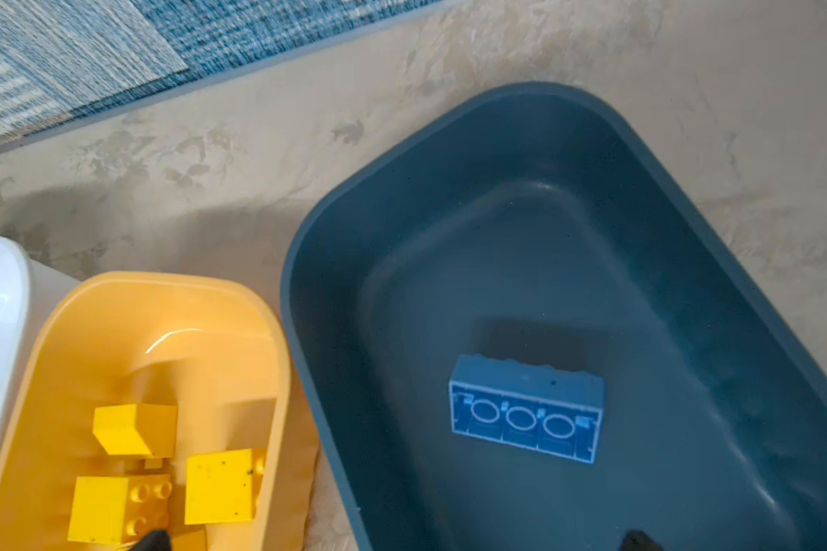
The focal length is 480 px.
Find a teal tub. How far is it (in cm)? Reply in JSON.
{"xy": [823, 395], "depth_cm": 14.7}
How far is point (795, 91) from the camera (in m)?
0.23
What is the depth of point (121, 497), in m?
0.26
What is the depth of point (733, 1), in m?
0.25
